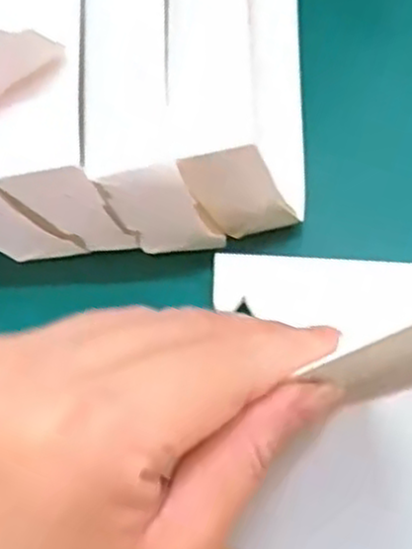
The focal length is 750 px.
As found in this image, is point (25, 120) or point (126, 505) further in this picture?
point (25, 120)

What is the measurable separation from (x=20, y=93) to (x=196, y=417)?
0.213 meters

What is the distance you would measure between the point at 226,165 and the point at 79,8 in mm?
95

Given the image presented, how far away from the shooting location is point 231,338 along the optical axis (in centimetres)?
18.4

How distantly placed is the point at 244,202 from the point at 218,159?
3.4 centimetres

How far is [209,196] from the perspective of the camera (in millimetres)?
347

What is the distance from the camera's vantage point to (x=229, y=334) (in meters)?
0.185

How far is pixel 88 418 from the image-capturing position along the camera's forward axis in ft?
0.501

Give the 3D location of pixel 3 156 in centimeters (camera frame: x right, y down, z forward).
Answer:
(-8.2, -4.8, 32.2)

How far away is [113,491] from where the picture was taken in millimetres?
152

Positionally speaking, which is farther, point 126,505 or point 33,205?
point 33,205

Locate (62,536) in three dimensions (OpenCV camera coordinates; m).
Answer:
(-0.029, 0.053, 0.151)

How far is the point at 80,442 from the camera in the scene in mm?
150

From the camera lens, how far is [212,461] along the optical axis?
0.178m

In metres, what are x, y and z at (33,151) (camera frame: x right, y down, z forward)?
(-0.070, -0.050, 0.321)

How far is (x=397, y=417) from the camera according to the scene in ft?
0.630

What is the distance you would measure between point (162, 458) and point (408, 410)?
0.069 metres

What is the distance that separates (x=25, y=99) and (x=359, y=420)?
0.690 feet

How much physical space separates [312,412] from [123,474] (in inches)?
2.22

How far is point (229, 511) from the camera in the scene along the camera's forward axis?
0.586 ft
